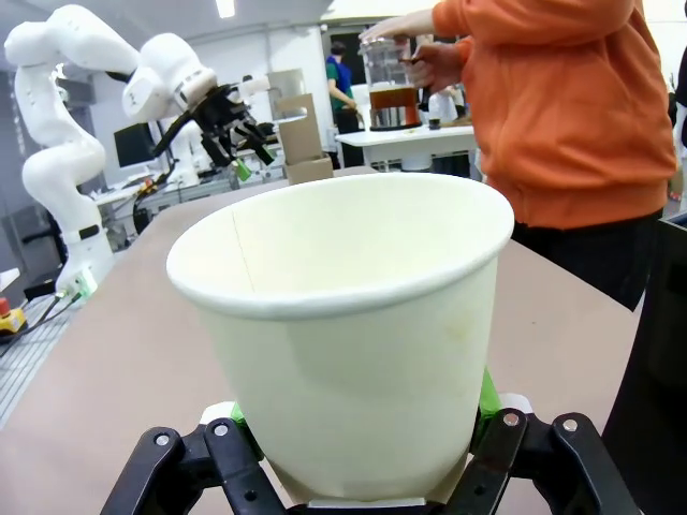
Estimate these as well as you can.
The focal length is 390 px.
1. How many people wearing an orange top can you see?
Just one
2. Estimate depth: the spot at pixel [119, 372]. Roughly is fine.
13 inches.
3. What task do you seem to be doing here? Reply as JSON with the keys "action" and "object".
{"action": "holding", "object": "white paper cup"}
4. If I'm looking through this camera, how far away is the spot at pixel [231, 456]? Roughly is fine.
3 inches.
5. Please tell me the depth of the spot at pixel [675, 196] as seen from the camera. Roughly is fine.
121 inches.
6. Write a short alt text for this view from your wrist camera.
Gripper holding a white paper cup in a lab
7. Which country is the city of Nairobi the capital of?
Nairobi is the capital of Kenya.
